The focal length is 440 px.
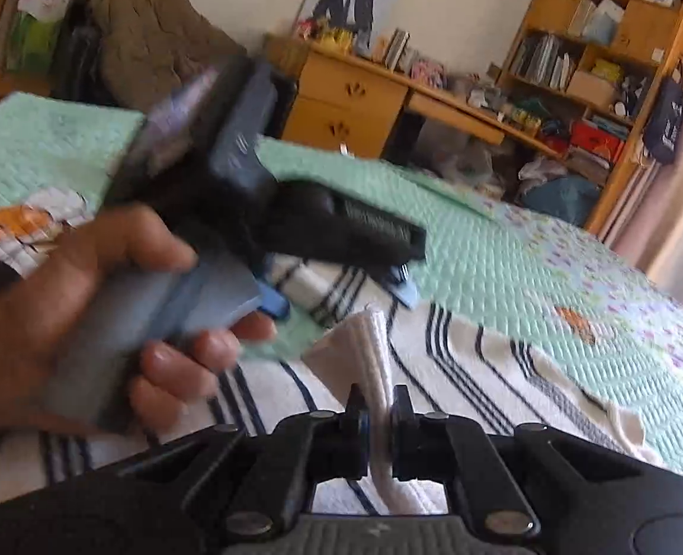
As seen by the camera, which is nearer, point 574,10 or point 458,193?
point 458,193

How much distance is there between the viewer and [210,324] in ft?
0.583

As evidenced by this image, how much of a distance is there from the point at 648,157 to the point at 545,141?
57.4 cm

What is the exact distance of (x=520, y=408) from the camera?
12.84 inches

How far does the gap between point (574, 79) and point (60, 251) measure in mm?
2485

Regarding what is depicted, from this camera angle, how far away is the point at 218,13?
5.058ft

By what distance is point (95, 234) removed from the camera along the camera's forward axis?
14.4cm

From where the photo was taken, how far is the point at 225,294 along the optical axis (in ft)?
0.594

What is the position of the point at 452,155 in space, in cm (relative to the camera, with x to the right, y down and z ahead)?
(56.9, -63.6, 218.4)

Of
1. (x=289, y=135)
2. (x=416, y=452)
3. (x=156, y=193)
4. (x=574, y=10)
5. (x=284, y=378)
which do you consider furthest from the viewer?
(x=574, y=10)

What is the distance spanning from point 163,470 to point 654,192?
2.414 meters

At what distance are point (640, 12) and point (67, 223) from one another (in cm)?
252.5

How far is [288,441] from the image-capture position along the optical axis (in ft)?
0.264

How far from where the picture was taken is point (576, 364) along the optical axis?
465mm

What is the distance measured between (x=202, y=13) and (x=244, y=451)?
1.895 meters

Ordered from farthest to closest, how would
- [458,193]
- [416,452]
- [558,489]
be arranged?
[458,193] → [416,452] → [558,489]

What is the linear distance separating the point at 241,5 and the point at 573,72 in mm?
1722

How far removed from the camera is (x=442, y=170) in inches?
84.31

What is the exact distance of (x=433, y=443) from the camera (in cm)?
8.9

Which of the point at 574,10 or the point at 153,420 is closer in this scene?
the point at 153,420

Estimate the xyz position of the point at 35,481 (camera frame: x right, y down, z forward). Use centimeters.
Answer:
(-13.6, 8.6, 14.3)

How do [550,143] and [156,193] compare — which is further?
[550,143]

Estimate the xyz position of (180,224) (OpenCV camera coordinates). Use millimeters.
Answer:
(-62, -20, 161)
